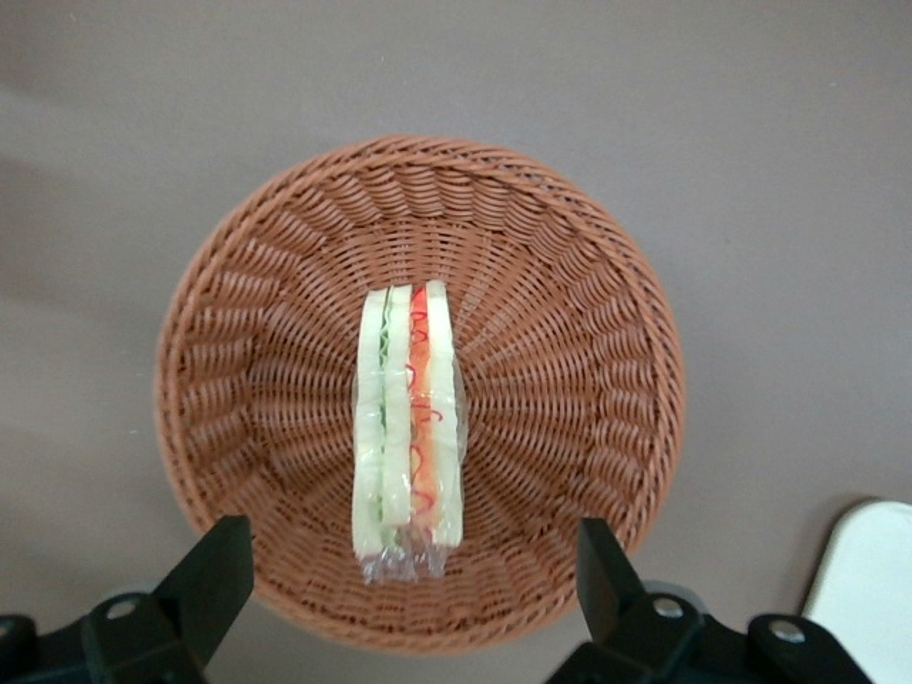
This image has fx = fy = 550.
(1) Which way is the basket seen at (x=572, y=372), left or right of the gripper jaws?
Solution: Right.
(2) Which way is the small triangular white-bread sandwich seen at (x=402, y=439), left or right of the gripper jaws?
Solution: Left.
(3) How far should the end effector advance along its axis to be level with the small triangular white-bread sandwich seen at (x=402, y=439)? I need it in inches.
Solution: 3.8 inches.
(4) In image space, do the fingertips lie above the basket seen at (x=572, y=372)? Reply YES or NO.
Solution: NO.
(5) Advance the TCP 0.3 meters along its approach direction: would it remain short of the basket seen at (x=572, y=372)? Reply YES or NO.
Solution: NO.
